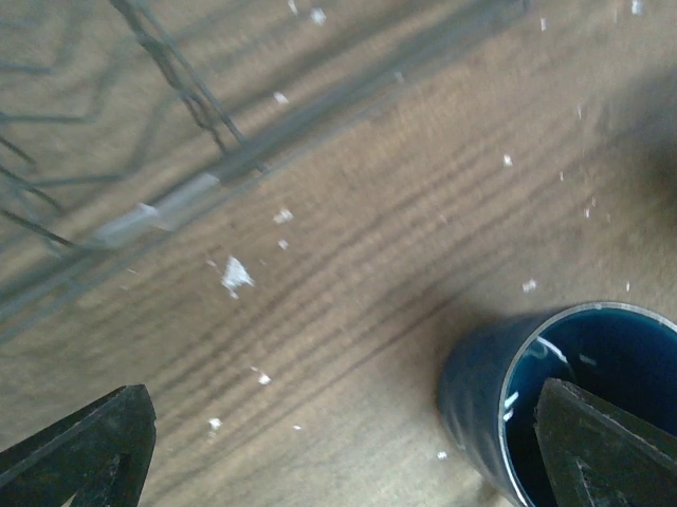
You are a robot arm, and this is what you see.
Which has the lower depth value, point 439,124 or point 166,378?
point 166,378

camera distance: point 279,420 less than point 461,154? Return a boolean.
true

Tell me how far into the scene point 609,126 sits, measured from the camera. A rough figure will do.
27 cm

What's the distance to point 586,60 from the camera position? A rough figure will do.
27 cm

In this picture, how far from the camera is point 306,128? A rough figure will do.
25 cm

